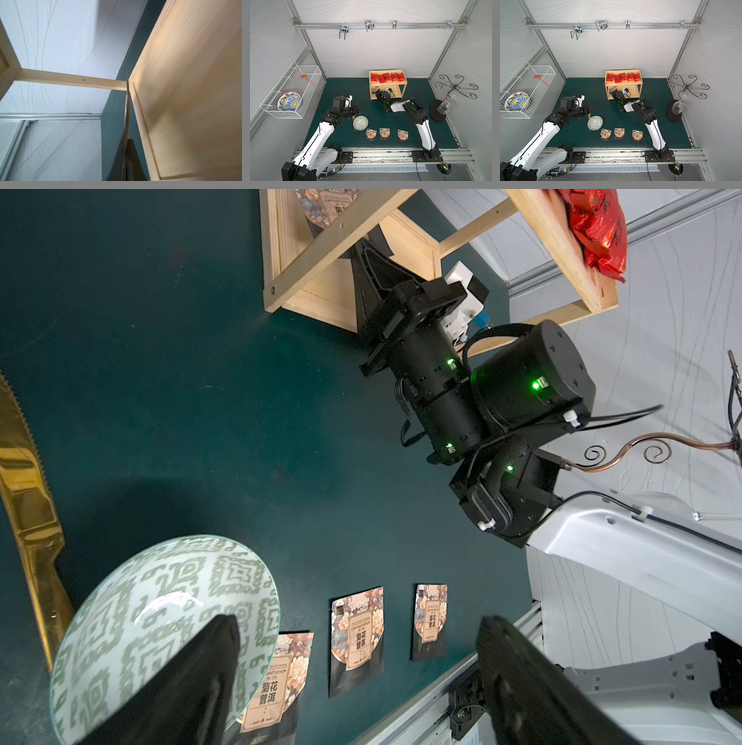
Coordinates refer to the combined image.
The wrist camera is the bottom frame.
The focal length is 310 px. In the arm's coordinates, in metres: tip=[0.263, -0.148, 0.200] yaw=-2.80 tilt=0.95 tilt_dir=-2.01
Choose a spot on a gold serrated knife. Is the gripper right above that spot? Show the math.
Gold serrated knife: at (10, 458)
Where the gripper would land: (189, 564)
Error right in the picture ≈ -0.091 m
Error up in the picture ≈ 0.062 m
Picture right, in the arm's axes = (cos(yaw), sin(yaw)) = (cos(-2.80), sin(-2.80)) = (-0.942, -0.335)
Picture up, in the arm's axes = (-sin(yaw), cos(yaw)) = (0.335, -0.942)
Move = error right × picture right + error up × picture up = -0.091 × (-0.942, -0.335) + 0.062 × (0.335, -0.942) = (0.106, -0.028) m
New position = tip + move = (0.263, -0.148) + (0.106, -0.028) = (0.369, -0.176) m
Length of the move = √(0.106² + (-0.028)²) = 0.110 m
Lined up (within 0.02 m)? 0.110 ≥ 0.02, so no
